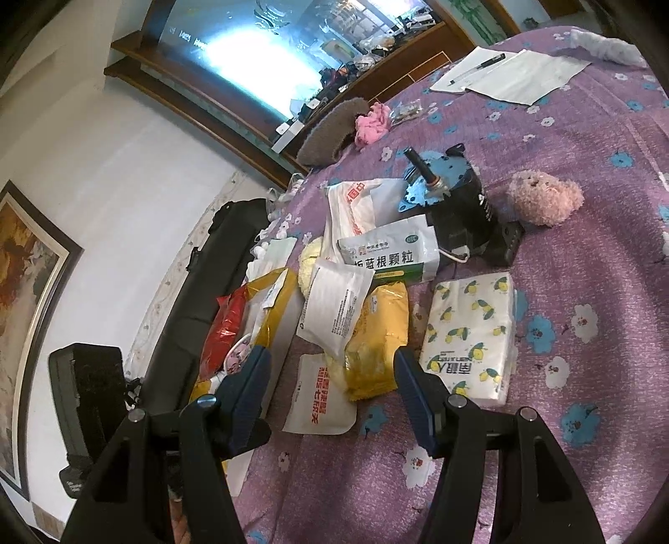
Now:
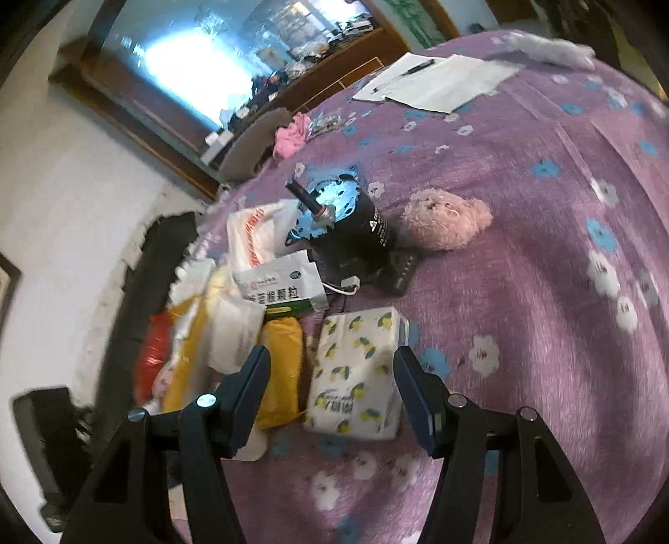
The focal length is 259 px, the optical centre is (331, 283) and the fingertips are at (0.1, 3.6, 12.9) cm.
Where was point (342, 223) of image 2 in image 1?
[457, 192]
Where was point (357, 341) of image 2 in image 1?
[475, 304]
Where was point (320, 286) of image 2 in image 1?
[436, 252]
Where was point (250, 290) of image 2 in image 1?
[357, 256]
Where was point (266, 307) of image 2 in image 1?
[376, 272]
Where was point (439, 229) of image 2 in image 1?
[543, 204]
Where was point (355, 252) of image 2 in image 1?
[463, 224]
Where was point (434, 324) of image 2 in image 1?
[540, 293]
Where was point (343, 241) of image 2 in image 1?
[456, 210]
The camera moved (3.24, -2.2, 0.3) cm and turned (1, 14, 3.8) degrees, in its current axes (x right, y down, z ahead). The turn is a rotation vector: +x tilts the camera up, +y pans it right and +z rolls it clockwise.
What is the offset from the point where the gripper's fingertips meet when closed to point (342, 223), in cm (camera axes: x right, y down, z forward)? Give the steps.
In image 1: (457, 192)
Lens distortion: too large to triangulate
Depth by eye ≈ 15.5 cm
Right of the camera = (x − centre x) × depth ÷ focal length = (342 − 331) × 15.5 ÷ 259 = 0.7 cm
Down from the camera = (y − centre y) × depth ÷ focal length = (223 − 283) × 15.5 ÷ 259 = -3.6 cm
Offset = (right, down, depth) − fingertips = (0.7, -3.6, 15.5) − (0.1, 3.6, 12.9) = (0.6, -7.2, 2.6) cm
Between the fingers? no
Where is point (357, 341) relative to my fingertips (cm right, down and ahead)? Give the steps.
In image 1: (475, 304)
Lens distortion: too large to triangulate
Depth by eye ≈ 13.7 cm
Right of the camera = (x − centre x) × depth ÷ focal length = (357 − 331) × 13.7 ÷ 259 = 1.4 cm
Down from the camera = (y − centre y) × depth ÷ focal length = (341 − 283) × 13.7 ÷ 259 = 3.1 cm
Offset = (right, down, depth) − fingertips = (1.4, 3.1, 13.7) − (0.1, 3.6, 12.9) = (1.3, -0.5, 0.8) cm
Between the fingers? maybe
